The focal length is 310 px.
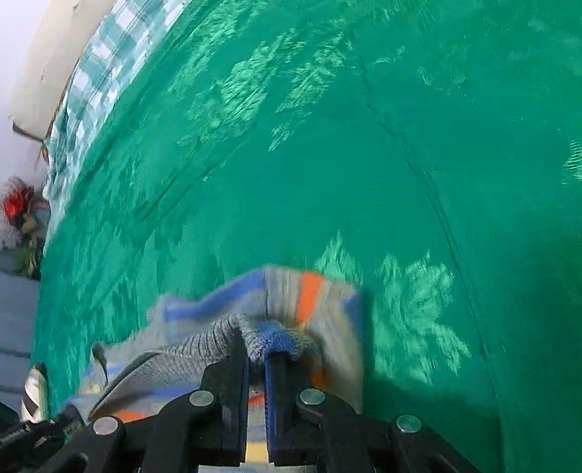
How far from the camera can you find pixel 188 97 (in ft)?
0.89

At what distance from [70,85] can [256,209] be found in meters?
1.38

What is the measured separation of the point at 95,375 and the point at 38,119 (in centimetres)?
167.3

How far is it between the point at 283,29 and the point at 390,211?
16.2 cm

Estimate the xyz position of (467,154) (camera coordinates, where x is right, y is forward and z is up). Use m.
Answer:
(0.059, 0.088, 0.027)

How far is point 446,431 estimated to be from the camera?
0.07 metres

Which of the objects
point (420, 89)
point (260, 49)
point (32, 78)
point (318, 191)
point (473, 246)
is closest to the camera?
point (473, 246)

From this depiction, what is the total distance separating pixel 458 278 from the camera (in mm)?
83

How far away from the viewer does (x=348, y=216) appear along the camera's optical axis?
0.379 ft

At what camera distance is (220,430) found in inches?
2.61

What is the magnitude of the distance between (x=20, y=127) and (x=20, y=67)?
1.286 feet

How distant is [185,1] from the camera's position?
61.9 cm

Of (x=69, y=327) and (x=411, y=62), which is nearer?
(x=411, y=62)

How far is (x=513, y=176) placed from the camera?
7.6 centimetres

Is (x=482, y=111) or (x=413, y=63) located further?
(x=413, y=63)

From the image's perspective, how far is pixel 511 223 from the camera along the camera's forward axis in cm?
7.4

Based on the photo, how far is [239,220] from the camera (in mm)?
161

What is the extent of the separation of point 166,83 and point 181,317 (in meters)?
0.33

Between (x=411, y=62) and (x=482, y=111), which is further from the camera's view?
(x=411, y=62)

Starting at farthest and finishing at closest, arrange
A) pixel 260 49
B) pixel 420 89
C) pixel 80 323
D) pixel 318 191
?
pixel 80 323, pixel 260 49, pixel 318 191, pixel 420 89

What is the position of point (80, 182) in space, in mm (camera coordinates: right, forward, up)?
(-582, 716, 164)

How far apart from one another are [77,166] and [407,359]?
1265 mm

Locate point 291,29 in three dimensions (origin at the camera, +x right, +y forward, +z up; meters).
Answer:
(0.005, 0.179, 0.142)
